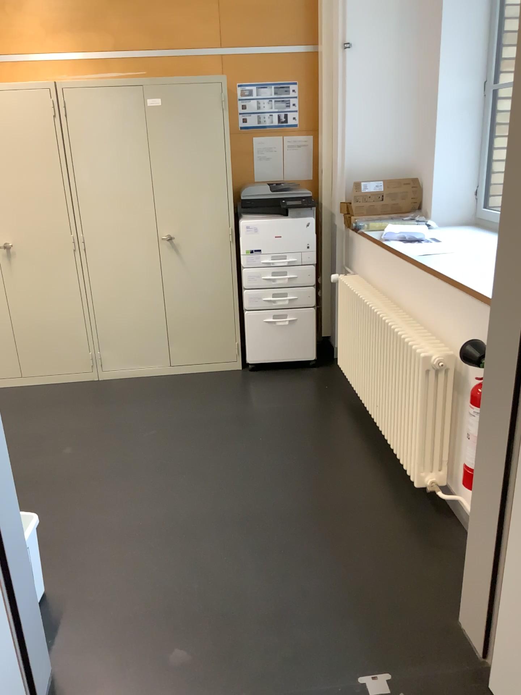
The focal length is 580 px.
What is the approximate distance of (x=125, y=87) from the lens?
3424 millimetres

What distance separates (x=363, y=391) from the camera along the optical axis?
319 centimetres

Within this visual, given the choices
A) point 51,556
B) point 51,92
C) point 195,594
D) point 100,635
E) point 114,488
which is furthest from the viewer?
point 51,92

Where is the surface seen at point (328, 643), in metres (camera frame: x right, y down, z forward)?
(0.22, 0.95, 1.81)

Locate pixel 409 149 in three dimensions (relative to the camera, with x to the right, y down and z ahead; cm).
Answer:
(100, -126, 383)

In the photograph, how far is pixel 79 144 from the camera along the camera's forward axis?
138 inches

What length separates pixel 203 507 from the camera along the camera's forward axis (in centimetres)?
253

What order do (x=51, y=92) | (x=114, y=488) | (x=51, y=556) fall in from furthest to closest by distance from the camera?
(x=51, y=92) > (x=114, y=488) > (x=51, y=556)

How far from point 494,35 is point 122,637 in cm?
364

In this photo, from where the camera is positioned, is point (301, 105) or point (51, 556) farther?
point (301, 105)

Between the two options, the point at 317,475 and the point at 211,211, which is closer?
the point at 317,475

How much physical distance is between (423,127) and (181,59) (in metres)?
1.67

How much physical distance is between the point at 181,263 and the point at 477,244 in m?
1.85

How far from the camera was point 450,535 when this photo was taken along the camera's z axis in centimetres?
230

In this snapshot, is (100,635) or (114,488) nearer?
(100,635)

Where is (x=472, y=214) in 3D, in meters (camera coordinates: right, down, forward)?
(1.34, -0.79, 3.63)

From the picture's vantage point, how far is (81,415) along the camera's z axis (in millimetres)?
3461

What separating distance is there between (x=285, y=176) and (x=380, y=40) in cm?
106

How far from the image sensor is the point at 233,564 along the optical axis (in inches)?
85.7

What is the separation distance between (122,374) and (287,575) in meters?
2.27

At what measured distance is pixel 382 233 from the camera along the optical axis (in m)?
3.31

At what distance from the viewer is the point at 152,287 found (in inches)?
152

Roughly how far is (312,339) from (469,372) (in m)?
2.04
